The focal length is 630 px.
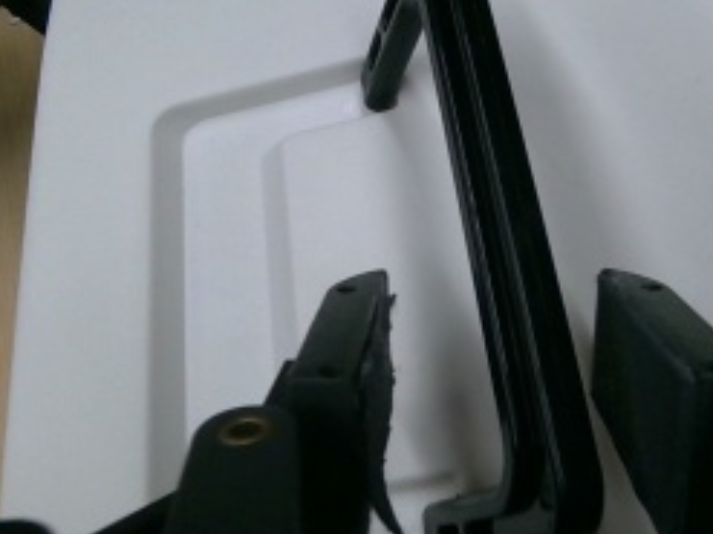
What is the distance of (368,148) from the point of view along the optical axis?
0.145 metres

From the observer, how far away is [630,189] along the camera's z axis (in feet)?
0.400

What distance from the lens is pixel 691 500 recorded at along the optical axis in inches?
2.55

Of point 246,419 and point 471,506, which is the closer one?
point 246,419

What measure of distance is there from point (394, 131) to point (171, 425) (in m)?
0.079

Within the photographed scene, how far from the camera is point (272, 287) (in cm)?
14.1

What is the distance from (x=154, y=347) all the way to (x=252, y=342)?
0.068ft

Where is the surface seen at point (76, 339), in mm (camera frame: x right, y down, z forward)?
(-60, 16, 144)

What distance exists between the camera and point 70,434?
13.6 cm

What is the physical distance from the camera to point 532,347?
7.8cm

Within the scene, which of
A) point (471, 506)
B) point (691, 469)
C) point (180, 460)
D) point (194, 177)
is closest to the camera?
point (691, 469)

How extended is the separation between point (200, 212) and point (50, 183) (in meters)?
0.039

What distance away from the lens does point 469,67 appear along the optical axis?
9.1 cm

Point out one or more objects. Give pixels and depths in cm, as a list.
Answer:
- handle (486,189): 9.0 cm

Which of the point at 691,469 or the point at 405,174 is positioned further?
the point at 405,174

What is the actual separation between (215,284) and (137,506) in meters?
0.048

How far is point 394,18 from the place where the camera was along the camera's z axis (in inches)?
4.93

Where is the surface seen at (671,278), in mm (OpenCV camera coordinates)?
(60, 2, 113)
